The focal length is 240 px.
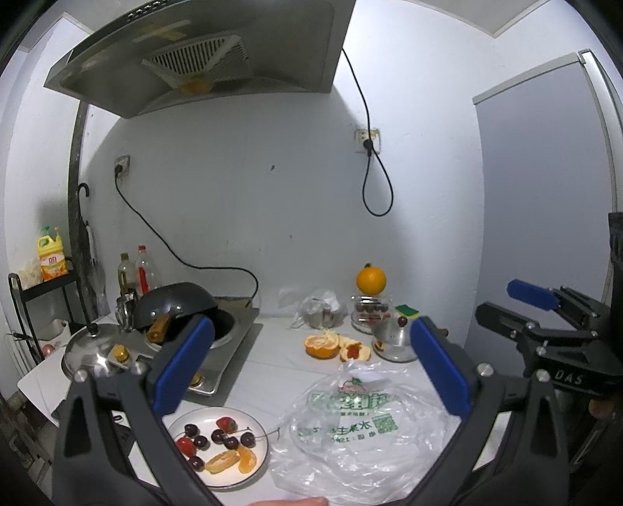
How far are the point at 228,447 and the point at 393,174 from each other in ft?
3.008

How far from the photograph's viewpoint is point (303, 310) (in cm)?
78.5

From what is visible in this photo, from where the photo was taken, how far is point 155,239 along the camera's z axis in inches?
31.50

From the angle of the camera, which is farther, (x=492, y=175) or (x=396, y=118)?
(x=396, y=118)

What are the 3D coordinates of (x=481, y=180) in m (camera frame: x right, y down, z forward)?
(0.750, -0.314, 0.817)

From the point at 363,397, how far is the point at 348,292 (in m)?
0.469

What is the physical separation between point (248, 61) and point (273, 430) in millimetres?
982

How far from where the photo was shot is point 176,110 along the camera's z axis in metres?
0.727

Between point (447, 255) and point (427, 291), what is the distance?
0.557ft

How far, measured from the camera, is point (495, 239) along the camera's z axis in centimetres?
57.1

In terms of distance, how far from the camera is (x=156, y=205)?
784 mm

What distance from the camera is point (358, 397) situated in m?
0.427

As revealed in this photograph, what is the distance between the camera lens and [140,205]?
0.779 m

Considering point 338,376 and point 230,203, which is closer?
point 338,376

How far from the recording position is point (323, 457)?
292mm

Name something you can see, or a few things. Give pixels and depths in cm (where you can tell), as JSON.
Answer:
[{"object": "black wok", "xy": [175, 304], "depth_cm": 57.3}, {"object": "crumpled bag", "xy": [321, 308], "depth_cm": 73.5}, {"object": "steel lid", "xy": [94, 350]}, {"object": "green sponge", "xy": [406, 310]}, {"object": "clear plastic bag", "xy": [361, 424]}, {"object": "strawberry", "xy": [353, 351], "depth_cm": 58.9}]

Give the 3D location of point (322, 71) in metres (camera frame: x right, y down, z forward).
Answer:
(0.038, -0.560, 0.588)

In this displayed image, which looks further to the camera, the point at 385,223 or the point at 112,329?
the point at 385,223
